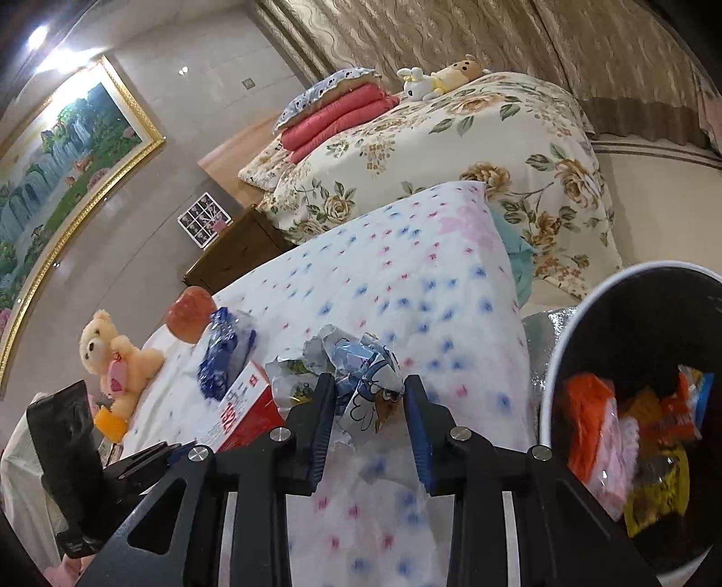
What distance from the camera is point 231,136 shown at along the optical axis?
1442 mm

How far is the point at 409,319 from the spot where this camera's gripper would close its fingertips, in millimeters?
66

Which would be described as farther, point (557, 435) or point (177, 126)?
point (177, 126)

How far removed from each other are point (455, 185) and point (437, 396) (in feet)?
0.801

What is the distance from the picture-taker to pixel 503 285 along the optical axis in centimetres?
17.8

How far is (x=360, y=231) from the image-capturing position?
0.315 meters

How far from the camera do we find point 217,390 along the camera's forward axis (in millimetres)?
222

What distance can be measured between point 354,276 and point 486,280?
128 mm

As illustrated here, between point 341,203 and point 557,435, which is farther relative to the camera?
point 341,203

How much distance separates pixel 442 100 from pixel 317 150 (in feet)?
1.956

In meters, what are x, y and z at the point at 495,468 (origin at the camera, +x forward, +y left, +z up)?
(0.061, -0.035, -0.043)

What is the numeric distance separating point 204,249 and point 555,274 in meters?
1.578

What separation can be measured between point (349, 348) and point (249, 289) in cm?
33.2

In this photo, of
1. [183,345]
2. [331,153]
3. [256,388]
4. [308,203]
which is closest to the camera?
[256,388]

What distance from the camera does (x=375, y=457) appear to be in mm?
132

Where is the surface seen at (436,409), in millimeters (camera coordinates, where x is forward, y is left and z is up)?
(93, -25, -36)

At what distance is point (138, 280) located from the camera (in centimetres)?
119.0

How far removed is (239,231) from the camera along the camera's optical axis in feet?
4.140

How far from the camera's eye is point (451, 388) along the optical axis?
5.22 inches

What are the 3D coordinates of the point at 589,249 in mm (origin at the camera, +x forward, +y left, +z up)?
(524, -564, 152)

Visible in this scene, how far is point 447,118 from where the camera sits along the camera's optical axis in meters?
0.609

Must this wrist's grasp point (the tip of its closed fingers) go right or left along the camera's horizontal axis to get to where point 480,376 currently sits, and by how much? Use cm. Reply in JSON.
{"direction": "right", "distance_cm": 5.6}

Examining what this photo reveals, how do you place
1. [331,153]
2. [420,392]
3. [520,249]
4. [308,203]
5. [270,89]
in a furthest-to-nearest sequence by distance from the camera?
[270,89] → [308,203] → [331,153] → [520,249] → [420,392]

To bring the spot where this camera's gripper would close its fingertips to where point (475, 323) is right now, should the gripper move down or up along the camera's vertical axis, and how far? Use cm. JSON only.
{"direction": "up", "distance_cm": 2.8}

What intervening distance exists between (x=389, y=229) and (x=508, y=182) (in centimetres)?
50.5

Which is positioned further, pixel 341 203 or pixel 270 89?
pixel 270 89

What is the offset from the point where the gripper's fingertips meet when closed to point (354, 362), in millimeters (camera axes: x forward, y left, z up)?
(-13, 6, 14)
